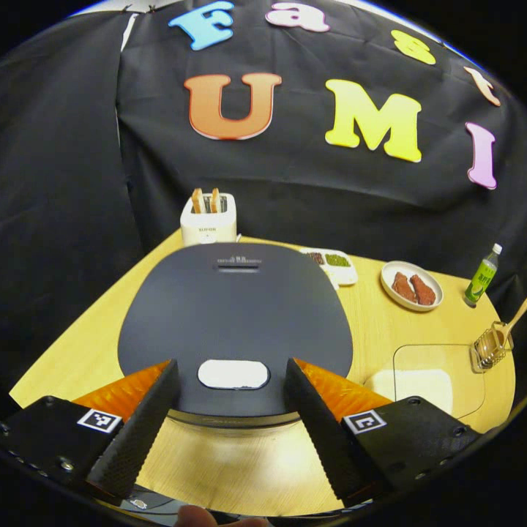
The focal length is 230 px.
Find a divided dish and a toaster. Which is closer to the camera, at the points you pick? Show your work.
Divided dish: pixel (336, 262), depth: about 57.6 cm
Toaster: pixel (208, 217), depth: about 45.7 cm
Depths: 45.7 < 57.6
Answer: toaster
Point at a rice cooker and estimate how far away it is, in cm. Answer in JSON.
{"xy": [236, 315], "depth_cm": 19.6}
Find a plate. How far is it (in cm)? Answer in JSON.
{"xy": [411, 285], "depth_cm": 49.2}
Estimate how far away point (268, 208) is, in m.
0.73
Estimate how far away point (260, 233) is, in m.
0.78
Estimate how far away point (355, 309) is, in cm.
43.8
